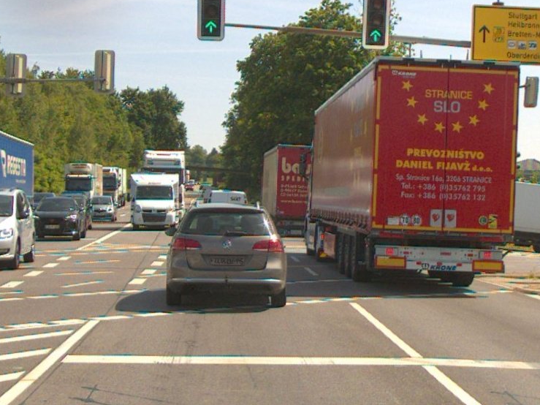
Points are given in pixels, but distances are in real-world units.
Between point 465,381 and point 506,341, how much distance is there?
3.58 metres

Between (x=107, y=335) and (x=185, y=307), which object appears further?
(x=185, y=307)

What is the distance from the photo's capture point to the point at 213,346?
1250cm

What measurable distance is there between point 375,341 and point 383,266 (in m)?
7.64

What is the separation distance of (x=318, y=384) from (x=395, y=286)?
11971mm

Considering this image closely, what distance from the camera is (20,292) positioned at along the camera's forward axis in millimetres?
19533

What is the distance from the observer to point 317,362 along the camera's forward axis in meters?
11.4

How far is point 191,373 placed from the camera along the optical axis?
10495 millimetres

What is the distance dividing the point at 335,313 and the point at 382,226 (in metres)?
4.37

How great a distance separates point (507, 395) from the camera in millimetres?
9585

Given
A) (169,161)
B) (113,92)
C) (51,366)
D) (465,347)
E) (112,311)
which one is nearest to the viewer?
(51,366)

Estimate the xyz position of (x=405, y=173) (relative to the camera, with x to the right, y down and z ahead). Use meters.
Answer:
(2.36, -0.48, 20.44)

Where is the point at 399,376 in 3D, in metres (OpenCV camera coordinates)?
(1.16, 1.49, 10.60)

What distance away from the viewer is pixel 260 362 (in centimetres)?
1132

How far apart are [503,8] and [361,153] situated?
290 inches

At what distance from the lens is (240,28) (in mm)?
28299

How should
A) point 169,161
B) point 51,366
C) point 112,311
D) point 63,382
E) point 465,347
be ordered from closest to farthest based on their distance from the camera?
point 63,382
point 51,366
point 465,347
point 112,311
point 169,161

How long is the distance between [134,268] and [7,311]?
959cm

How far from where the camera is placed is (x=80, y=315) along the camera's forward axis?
618 inches

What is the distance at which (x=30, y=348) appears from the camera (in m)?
12.2

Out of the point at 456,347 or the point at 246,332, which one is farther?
the point at 246,332

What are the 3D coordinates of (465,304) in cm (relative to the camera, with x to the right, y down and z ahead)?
(309, 153, 1868)

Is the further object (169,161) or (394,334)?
(169,161)
